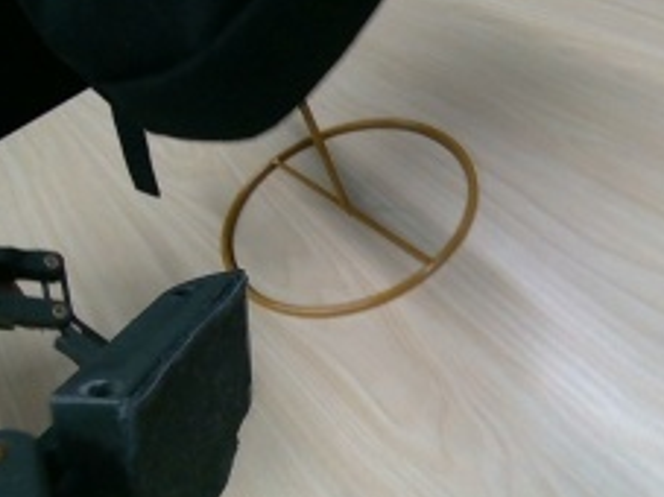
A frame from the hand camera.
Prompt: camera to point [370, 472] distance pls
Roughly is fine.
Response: 28 cm

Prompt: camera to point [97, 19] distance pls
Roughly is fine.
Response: 22 cm

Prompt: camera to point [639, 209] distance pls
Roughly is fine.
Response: 32 cm

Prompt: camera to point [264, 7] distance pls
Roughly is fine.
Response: 19 cm

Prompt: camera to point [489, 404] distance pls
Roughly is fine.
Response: 28 cm

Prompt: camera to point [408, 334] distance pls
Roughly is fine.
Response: 32 cm

